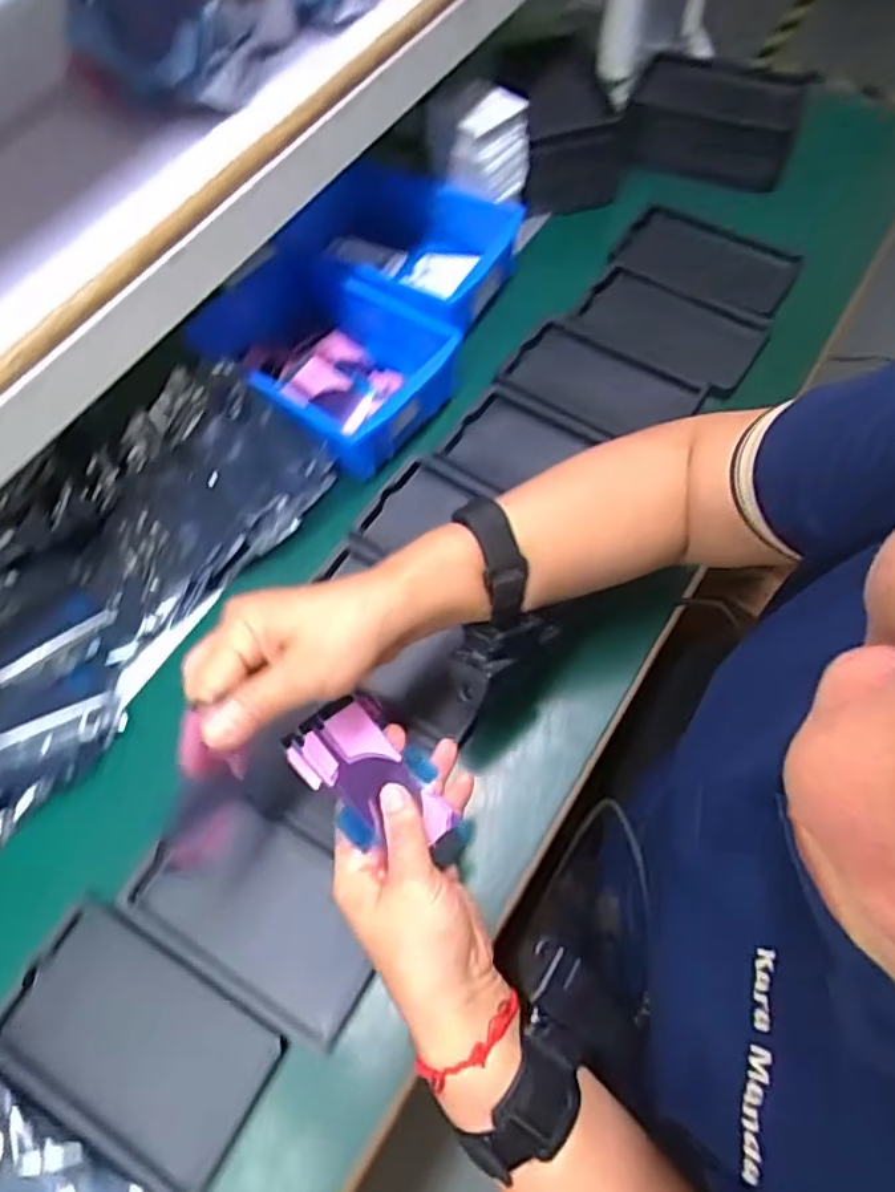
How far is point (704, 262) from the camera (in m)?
0.694
